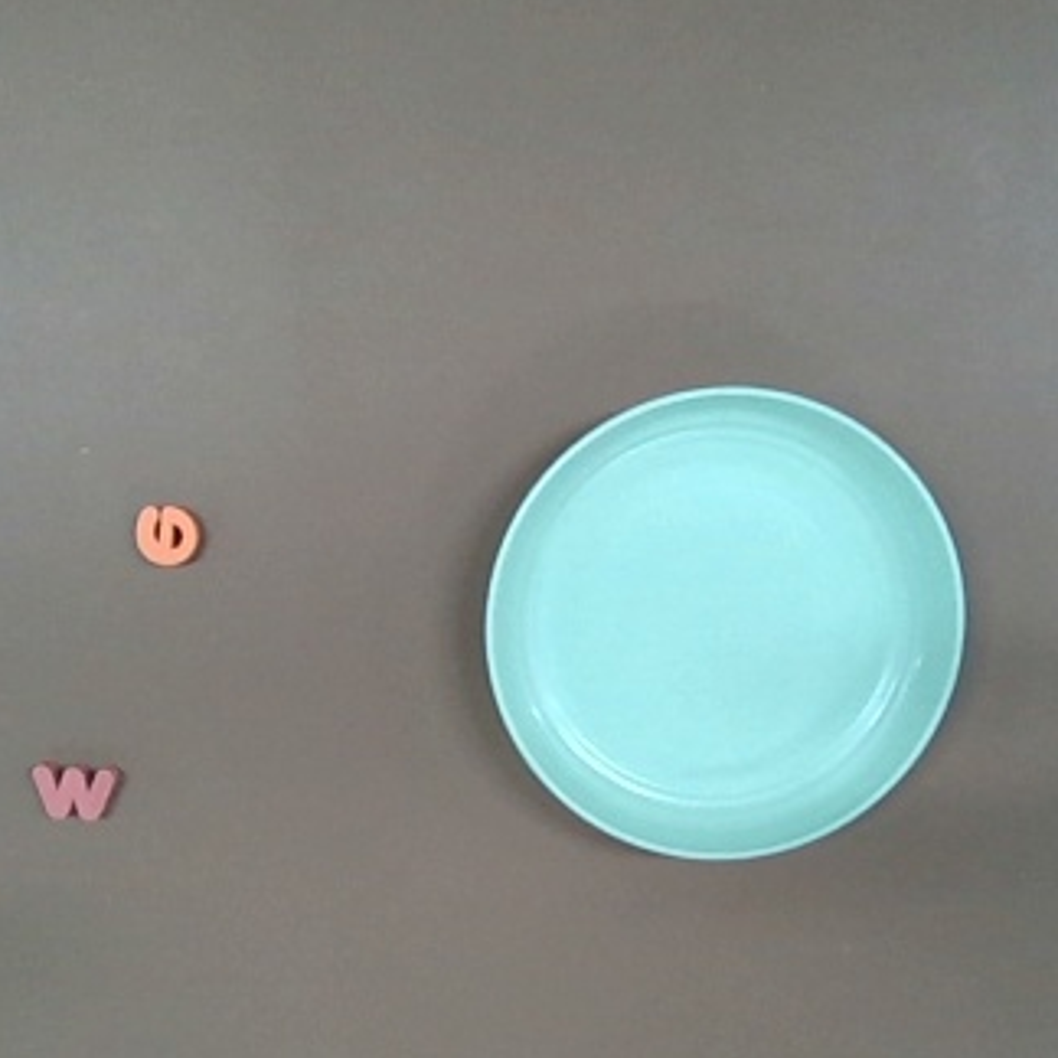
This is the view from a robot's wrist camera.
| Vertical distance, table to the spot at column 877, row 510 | 1.5 centimetres |
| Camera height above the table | 54.0 centimetres |
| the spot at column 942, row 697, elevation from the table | 2.5 centimetres |
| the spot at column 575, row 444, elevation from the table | 2.4 centimetres |
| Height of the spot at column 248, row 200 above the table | 0.0 centimetres |
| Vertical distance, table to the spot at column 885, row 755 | 1.8 centimetres |
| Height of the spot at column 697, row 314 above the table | 0.0 centimetres |
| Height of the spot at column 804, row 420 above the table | 2.0 centimetres |
